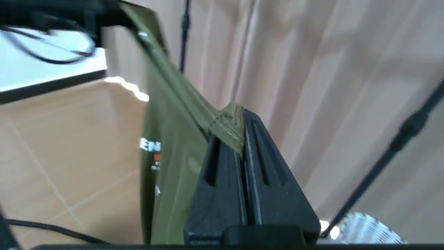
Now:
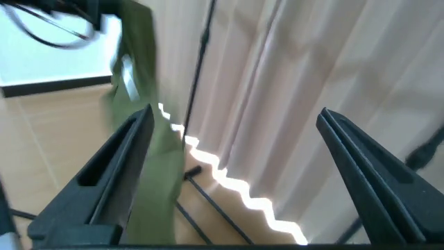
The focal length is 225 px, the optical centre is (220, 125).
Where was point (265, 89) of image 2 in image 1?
[254, 70]
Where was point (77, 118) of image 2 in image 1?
[66, 119]
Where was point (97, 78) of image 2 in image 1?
[81, 76]
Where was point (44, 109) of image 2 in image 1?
[30, 114]
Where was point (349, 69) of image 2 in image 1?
[337, 41]
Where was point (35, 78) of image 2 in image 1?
[15, 83]
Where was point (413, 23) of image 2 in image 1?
out of view
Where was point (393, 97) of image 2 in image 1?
[383, 66]
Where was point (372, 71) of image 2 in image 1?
[360, 42]
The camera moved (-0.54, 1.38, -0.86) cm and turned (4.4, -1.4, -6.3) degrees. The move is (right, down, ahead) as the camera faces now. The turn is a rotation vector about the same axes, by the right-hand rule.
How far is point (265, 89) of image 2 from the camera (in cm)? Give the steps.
Same point in image 1: (254, 70)
Lens distortion: small
With the camera's turn undone = (254, 70) rotated by (-4.4, 1.4, 6.3) degrees = (264, 92)
Disparity in y = 92 - 89 = 3 px, too small to triangulate
Estimated depth ~ 95.6 cm
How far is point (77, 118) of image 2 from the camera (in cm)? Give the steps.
Same point in image 1: (66, 119)
Lens distortion: small
With the camera's turn undone = (66, 119) rotated by (-4.4, 1.4, 6.3) degrees = (75, 120)
Disparity in x = 75 - 77 = -2 px, too small to triangulate
Estimated depth ~ 143.7 cm
